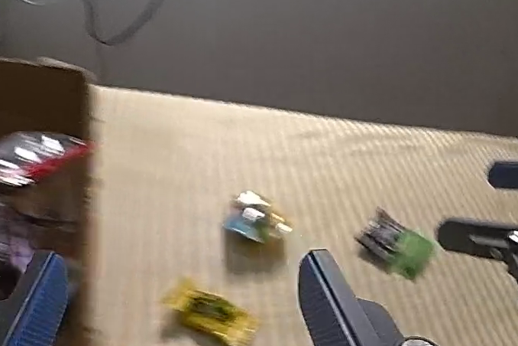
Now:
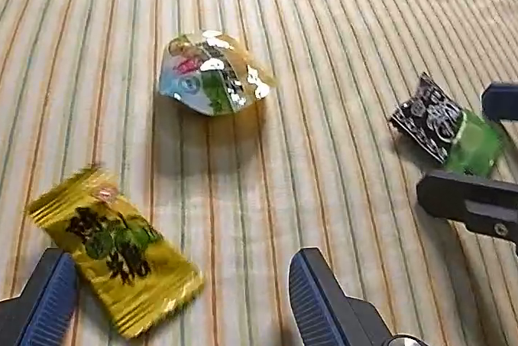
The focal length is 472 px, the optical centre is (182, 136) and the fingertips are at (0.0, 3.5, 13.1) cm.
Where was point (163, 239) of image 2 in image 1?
[237, 305]
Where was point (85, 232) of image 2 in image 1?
[198, 306]
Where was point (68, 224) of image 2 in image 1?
[188, 304]
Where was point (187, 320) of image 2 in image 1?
[253, 343]
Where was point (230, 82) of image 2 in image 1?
[265, 223]
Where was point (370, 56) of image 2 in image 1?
[346, 201]
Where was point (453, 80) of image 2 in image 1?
[400, 210]
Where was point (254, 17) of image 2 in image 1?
[274, 181]
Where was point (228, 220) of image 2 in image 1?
[269, 296]
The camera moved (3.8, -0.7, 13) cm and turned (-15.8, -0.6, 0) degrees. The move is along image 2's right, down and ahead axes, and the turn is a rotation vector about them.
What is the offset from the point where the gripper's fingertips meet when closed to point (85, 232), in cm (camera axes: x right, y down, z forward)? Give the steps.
Same point in image 1: (198, 306)
Lens distortion: small
Corrected for the turn = (198, 306) rotated by (15.8, 0.6, 0) degrees = (202, 169)
Parallax in x = 202 - 85 = 117 px
Pixels from centre = 202 - 182 = 20 px
Depth = (focal length · move right - pixels from centre · move ahead) / parallax = (472 · 3.8 - 20 · 13) / 117 = (1793.6 - 260) / 117 = 1533.6 / 117 = 13.1 cm
Right of the camera = (x - centre x) · depth / focal length = (85 - 182) · 13.1 / 472 = -2.7 cm
Down from the camera = (y - centre y) · depth / focal length = (232 - 136) · 13.1 / 472 = 2.7 cm
From the fingertips = (right, down, depth) - fingertips = (-2.7, 2.7, 13.1) - (0.0, 3.5, 13.1) = (-2.7, -0.8, 0.0) cm
Between the fingers? maybe
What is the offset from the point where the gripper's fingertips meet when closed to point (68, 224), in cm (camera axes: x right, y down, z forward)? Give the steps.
Same point in image 1: (188, 304)
Lens distortion: small
Corrected for the turn = (188, 304) rotated by (15.8, 0.6, 0) degrees = (193, 167)
Parallax in x = 193 - 68 = 125 px
Pixels from centre = 193 - 182 = 11 px
Depth = (focal length · move right - pixels from centre · move ahead) / parallax = (472 · 3.8 - 11 · 13) / 125 = (1793.6 - 143) / 125 = 1650.6 / 125 = 13.2 cm
Right of the camera = (x - centre x) · depth / focal length = (68 - 182) · 13.2 / 472 = -3.2 cm
Down from the camera = (y - centre y) · depth / focal length = (224 - 136) · 13.2 / 472 = 2.5 cm
From the fingertips = (right, down, depth) - fingertips = (-3.2, 2.5, 13.2) - (0.0, 3.5, 13.1) = (-3.2, -1.0, 0.1) cm
Between the fingers? maybe
